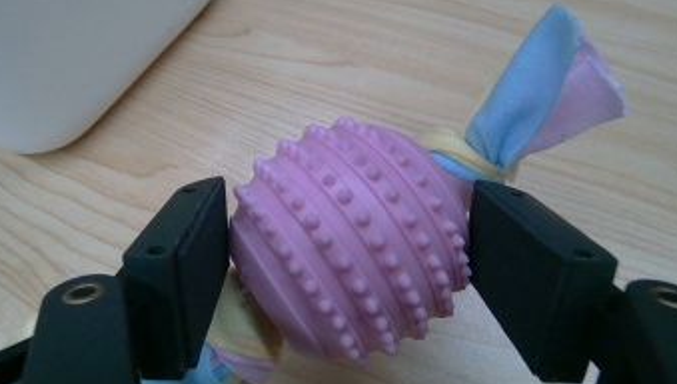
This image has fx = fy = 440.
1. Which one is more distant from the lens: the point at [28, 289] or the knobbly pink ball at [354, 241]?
the point at [28, 289]
